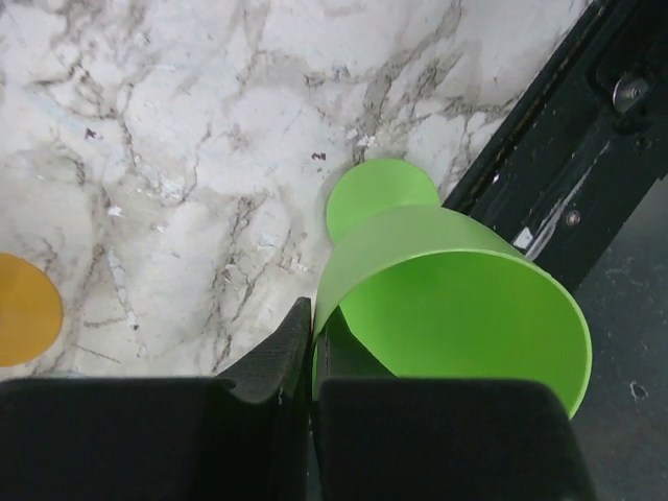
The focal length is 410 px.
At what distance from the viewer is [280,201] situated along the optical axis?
272 millimetres

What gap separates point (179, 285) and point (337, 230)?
0.111m

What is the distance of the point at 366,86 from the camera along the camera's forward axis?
26.6cm

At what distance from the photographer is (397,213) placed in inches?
5.70

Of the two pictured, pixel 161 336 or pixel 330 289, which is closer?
pixel 330 289

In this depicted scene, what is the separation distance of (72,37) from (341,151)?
0.166 metres

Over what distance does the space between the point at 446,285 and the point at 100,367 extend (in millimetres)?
236

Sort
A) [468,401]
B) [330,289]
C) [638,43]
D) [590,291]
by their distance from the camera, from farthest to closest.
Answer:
[590,291] → [638,43] → [330,289] → [468,401]

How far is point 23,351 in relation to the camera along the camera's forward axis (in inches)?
10.14

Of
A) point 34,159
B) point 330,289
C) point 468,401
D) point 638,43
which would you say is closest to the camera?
point 468,401

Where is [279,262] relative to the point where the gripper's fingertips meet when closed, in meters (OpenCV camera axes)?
(-0.033, -0.014, 0.133)

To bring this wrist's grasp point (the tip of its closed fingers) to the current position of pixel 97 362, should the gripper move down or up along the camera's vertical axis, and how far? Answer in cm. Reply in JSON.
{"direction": "down", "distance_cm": 5.3}

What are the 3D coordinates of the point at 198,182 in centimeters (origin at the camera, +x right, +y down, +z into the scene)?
(-8.8, -4.6, 25.8)

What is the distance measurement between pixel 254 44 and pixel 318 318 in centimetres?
20.0

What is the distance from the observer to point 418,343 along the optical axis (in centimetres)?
17.5

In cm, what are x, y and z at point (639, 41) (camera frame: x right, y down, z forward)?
(22.0, -15.6, 29.5)

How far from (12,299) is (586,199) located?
40.9 cm

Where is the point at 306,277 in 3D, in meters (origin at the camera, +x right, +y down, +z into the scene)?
(-0.022, 0.015, 0.289)

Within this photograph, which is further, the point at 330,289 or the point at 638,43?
the point at 638,43

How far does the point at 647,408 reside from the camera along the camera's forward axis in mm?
393

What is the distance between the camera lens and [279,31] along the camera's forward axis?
24.7cm

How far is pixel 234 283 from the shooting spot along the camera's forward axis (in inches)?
10.97

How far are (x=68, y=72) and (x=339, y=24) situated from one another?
0.161m

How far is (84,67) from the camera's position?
0.230 m

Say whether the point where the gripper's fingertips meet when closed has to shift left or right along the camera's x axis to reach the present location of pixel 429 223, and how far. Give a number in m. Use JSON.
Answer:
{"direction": "right", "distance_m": 0.035}

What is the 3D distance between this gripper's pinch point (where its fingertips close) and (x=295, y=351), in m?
0.055

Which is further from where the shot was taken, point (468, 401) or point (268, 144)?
point (268, 144)
